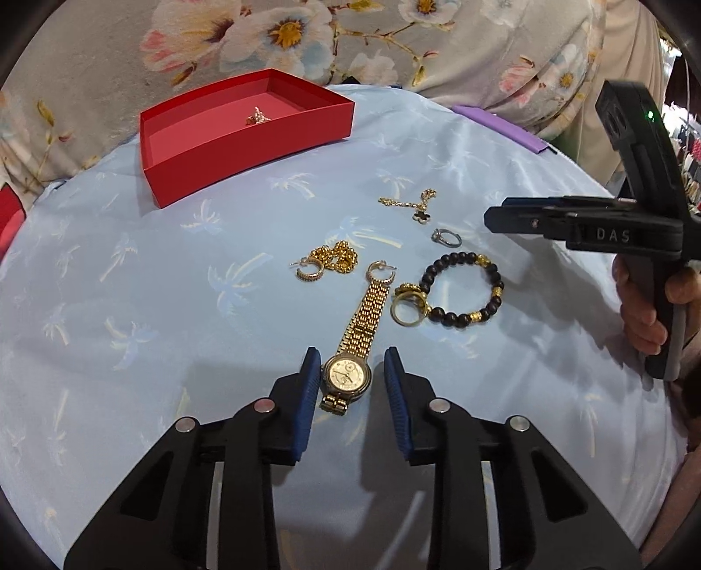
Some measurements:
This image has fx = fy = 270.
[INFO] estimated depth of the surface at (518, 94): 521 millimeters.
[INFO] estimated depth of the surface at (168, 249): 174 millimeters.
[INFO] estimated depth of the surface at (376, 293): 158 millimeters.
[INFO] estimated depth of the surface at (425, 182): 258 millimeters.
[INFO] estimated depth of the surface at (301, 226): 197 millimeters.
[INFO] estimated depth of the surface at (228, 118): 321 millimeters.
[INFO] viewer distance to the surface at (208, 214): 202 millimeters.
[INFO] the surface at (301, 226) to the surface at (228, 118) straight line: 283 millimeters.
